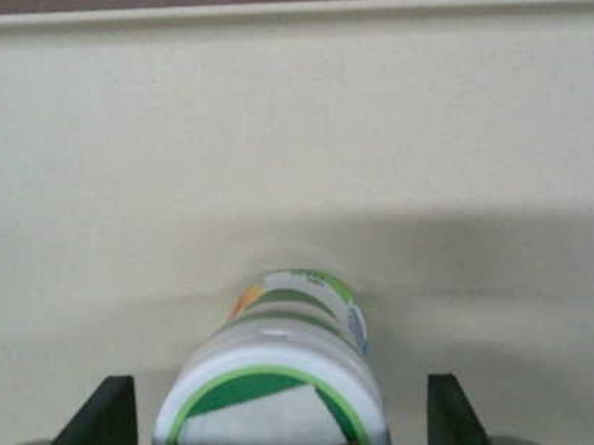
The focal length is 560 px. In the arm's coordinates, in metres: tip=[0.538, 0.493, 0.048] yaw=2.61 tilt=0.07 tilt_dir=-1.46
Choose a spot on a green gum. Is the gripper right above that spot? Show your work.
Green gum: at (279, 422)
Going straight down, the gripper lands at: (283, 385)
Gap right in the picture ≈ 0.004 m
Gap up in the picture ≈ 0.006 m (as if seen from straight overhead; perspective puts the point's pixel below the landing spot)
Picture right, in the arm's axes = (cos(yaw), sin(yaw)) = (cos(2.61), sin(2.61)) = (-0.862, 0.507)
Picture up, in the arm's axes = (-sin(yaw), cos(yaw)) = (-0.507, -0.862)
Move = gap right × picture right + gap up × picture up = 0.004 × (-0.862, 0.507) + 0.006 × (-0.507, -0.862) = (-0.006, -0.003) m
Target = tip + move = (0.538, 0.493) + (-0.006, -0.003) = (0.532, 0.490) m
Length of the move = √((-0.006)² + (-0.003)²) = 0.007 m
Lined up (within 0.02 m)? 0.007 < 0.02, so yes
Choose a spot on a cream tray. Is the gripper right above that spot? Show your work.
Cream tray: at (501, 134)
Going straight down, the gripper lands at: (283, 385)
Gap right in the picture ≈ 0.073 m
Gap up in the picture ≈ 0.069 m
Picture right, in the arm's axes = (cos(yaw), sin(yaw)) = (cos(2.61), sin(2.61)) = (-0.862, 0.507)
Picture up, in the arm's axes = (-sin(yaw), cos(yaw)) = (-0.507, -0.862)
Move = gap right × picture right + gap up × picture up = 0.073 × (-0.862, 0.507) + 0.069 × (-0.507, -0.862) = (-0.098, -0.022) m
Target = tip + move = (0.538, 0.493) + (-0.098, -0.022) = (0.440, 0.471) m
Length of the move = √((-0.098)² + (-0.022)²) = 0.100 m
Lined up (within 0.02 m)? 0.100 ≥ 0.02, so no
